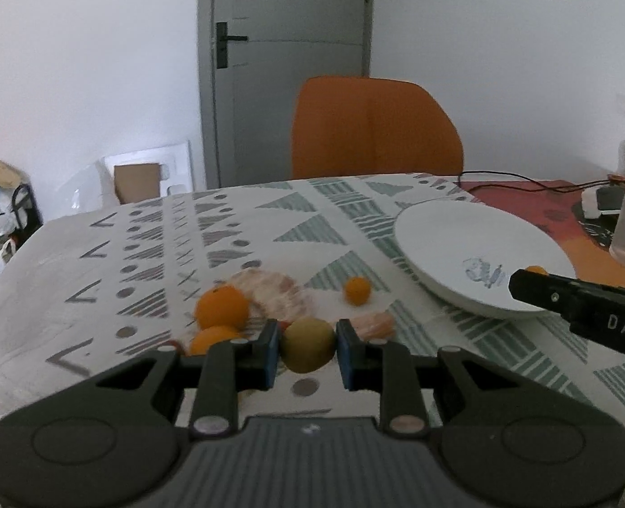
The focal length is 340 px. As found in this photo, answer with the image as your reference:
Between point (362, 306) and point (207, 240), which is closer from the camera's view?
point (362, 306)

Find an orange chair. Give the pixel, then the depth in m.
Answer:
(374, 128), 0.810 m

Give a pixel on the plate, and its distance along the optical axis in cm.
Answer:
(439, 236), 36.5 cm

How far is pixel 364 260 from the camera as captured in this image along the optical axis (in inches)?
13.63

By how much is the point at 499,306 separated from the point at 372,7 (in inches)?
70.87

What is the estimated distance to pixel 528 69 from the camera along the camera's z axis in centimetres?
73.8

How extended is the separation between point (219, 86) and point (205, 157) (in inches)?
14.51

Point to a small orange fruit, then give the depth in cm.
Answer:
(357, 290), 28.6 cm

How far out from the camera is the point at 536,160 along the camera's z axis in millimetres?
814

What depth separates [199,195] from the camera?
47.8 centimetres

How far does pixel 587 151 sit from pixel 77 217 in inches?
44.90

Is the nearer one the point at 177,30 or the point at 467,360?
the point at 467,360

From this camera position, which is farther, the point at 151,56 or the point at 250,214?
the point at 151,56

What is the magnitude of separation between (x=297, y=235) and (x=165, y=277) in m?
0.154

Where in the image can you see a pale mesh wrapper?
(273, 292)

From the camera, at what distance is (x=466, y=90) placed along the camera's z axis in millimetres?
1025

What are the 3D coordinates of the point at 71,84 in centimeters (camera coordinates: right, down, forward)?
(-117.4, -82.1, 115.1)

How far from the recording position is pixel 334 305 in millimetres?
287

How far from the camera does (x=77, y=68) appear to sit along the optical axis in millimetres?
1125

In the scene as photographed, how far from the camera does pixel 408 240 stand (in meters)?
0.331

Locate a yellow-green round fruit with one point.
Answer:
[308,344]

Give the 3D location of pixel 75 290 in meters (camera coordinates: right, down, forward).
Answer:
(-0.246, 0.039, 0.282)
